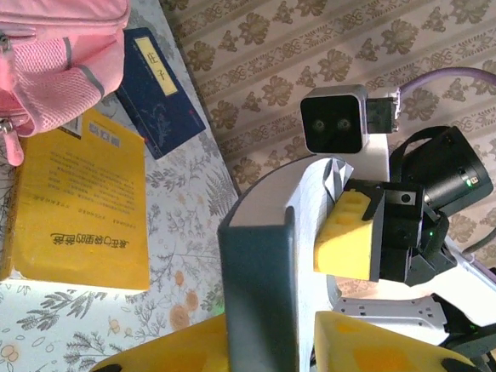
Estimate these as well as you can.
(1) From the camera's view, is it false that the book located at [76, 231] is to the right of the gripper? Return JSON.
Solution: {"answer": "yes"}
(2) Say the book is blown leftward. Does it drift toward the middle or the edge of the image? Return JSON.
Solution: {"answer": "the edge"}
